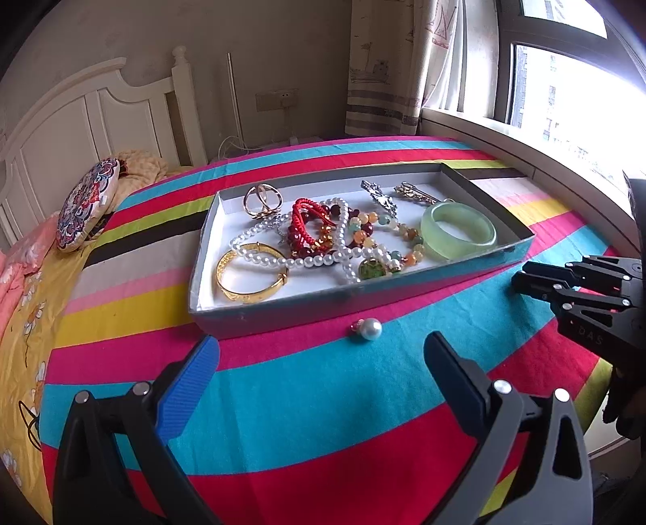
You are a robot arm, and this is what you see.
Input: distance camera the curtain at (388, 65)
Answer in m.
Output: 0.639
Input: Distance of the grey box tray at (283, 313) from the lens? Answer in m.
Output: 0.146
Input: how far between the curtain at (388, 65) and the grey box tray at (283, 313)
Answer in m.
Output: 0.919
